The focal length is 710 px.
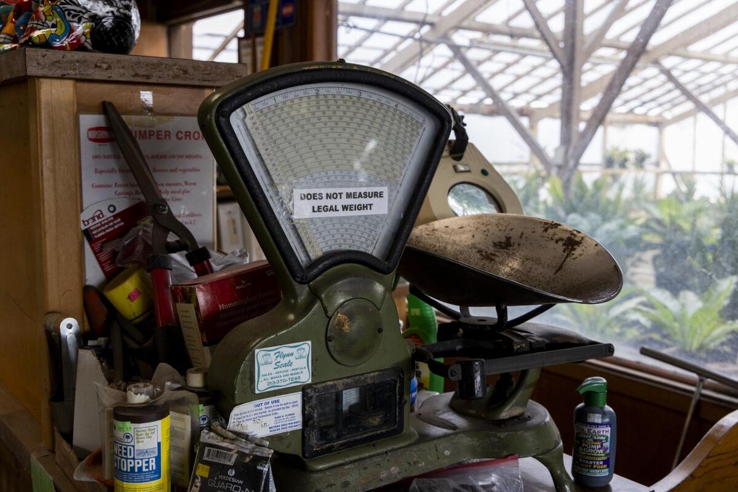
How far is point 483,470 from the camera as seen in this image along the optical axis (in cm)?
108

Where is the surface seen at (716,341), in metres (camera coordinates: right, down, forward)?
(0.89, 0.24, 1.82)

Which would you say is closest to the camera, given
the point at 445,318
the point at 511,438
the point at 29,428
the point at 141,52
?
the point at 511,438

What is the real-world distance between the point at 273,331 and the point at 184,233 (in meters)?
0.38

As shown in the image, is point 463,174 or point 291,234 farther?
point 463,174

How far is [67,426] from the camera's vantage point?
112 centimetres

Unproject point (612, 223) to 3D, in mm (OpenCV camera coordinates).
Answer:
(718, -66, 2100)

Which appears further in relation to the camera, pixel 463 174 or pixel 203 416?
pixel 463 174

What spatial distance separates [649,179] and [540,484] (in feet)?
3.85

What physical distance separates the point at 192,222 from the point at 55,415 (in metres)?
0.41

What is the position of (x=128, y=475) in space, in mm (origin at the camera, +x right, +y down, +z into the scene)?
(-275, 263, 814)

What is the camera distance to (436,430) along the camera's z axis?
3.37 feet

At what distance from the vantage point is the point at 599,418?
1.11 meters

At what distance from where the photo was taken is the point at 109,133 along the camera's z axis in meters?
1.19

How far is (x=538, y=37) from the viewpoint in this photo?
2234mm

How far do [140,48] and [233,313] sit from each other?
8.54 feet

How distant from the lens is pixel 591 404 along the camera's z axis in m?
1.12

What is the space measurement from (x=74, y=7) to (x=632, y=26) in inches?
58.7

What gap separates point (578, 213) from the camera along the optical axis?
86.5 inches

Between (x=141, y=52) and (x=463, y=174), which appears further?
(x=141, y=52)

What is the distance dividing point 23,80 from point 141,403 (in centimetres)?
60

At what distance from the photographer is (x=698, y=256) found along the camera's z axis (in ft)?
6.09

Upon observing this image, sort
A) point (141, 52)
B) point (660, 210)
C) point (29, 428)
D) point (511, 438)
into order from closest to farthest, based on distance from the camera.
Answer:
point (511, 438), point (29, 428), point (660, 210), point (141, 52)
